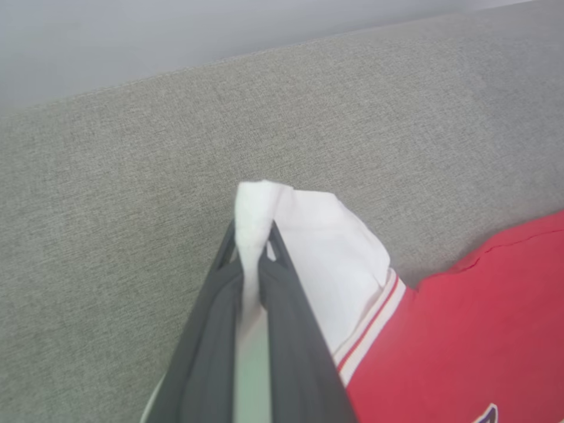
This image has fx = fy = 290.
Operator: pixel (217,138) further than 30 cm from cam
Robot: No.
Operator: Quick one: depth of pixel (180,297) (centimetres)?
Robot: Estimated at 16.8 cm.
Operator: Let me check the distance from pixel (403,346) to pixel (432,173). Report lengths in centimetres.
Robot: ~13.1 cm
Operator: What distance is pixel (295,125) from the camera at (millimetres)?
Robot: 219 mm from the camera.
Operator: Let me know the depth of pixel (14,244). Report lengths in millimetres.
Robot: Around 157 mm.
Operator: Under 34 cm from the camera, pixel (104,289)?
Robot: Yes.
